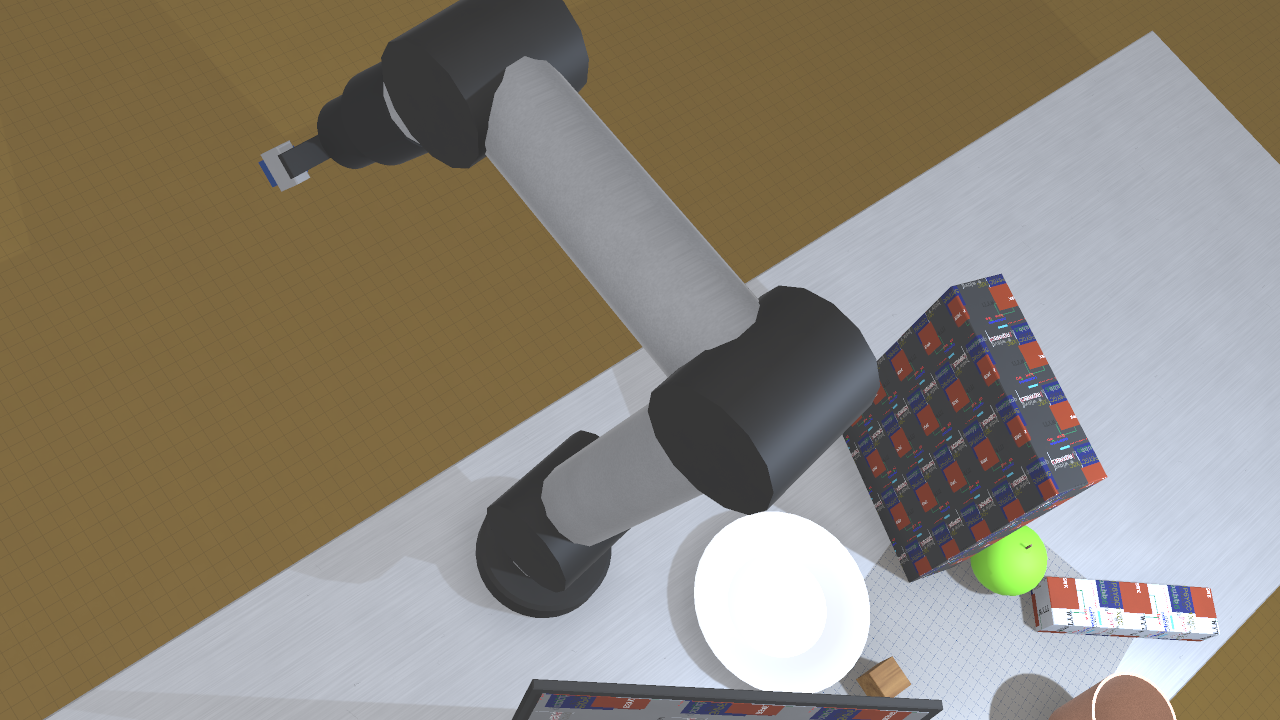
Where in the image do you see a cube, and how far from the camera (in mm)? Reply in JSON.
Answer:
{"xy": [884, 679], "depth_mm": 1212}

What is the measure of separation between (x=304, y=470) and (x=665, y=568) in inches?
34.22

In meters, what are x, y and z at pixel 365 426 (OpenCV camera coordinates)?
(-0.434, 0.105, 1.972)

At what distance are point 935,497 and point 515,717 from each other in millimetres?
469

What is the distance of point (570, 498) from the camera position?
3.220 ft

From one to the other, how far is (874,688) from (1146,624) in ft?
1.051

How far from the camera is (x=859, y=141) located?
2.482 metres

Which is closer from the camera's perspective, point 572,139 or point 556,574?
point 572,139

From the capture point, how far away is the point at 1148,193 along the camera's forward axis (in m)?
1.625

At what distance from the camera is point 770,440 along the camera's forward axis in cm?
70.3

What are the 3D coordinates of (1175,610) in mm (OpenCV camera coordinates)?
(569, 266, 1325)

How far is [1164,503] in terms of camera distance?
142.3cm

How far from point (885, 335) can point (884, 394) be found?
0.595 feet

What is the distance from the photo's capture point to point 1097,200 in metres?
1.597

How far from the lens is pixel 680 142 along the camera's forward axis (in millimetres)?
2368

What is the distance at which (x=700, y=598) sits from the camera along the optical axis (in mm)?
1213

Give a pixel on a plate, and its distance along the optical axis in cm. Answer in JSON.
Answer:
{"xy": [782, 603], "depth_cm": 124.8}

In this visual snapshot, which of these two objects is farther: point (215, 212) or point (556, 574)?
point (215, 212)

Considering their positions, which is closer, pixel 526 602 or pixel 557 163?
pixel 557 163
